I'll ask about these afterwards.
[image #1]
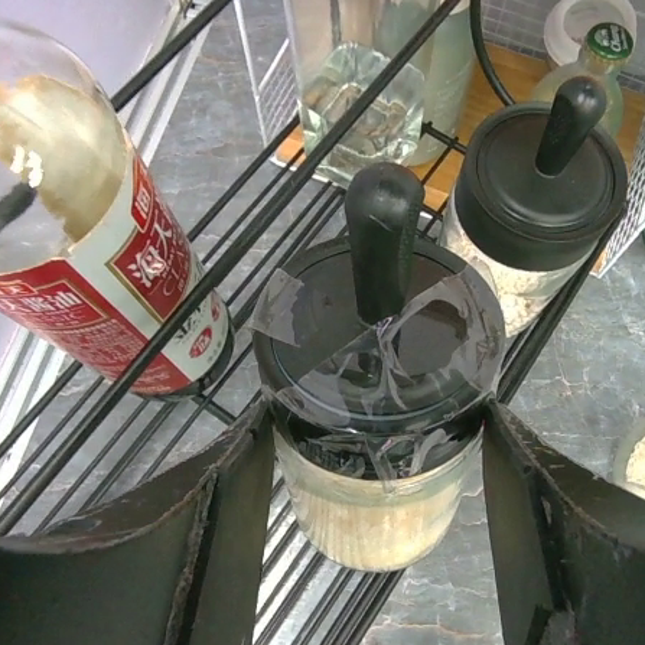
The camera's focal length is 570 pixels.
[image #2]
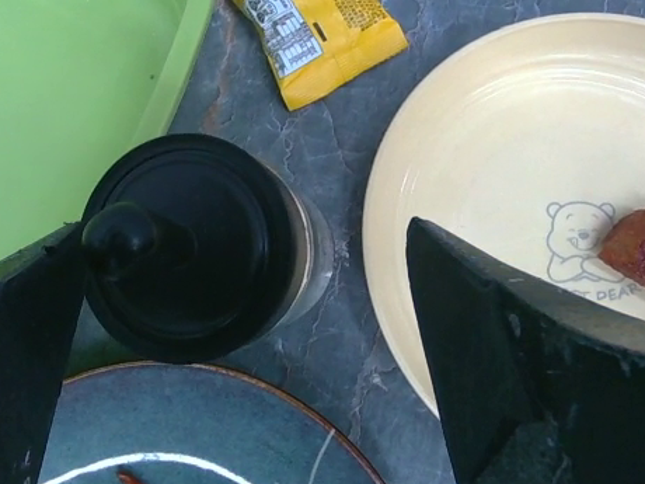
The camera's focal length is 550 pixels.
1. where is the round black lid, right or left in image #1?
right
